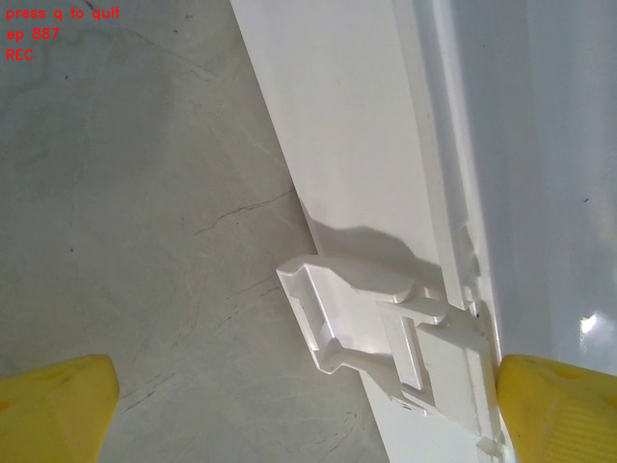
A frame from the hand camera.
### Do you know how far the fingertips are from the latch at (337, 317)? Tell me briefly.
The latch at (337, 317) sits 3.8 cm from the gripper's fingertips.

